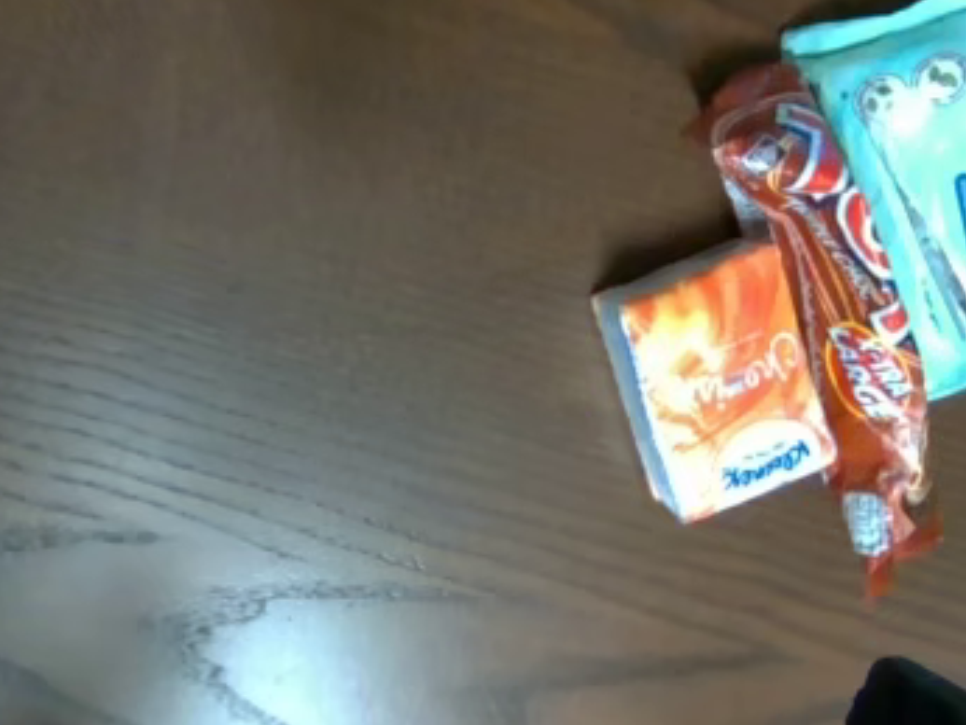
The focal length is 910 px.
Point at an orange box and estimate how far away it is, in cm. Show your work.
Pixel: (701, 328)
Edges: (681, 265), (754, 498)
Size in the image = √((754 - 681)² + (498 - 265)²) = 244 px
Physical size ≈ 7.4 cm
Depth = focal length · physical size / size in the image = 910 · 7.4 / 244 = 27.6 cm
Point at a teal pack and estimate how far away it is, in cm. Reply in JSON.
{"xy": [950, 76], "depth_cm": 25.1}
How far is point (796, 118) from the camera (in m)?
0.251
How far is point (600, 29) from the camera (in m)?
0.267
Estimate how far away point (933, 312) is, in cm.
26.5
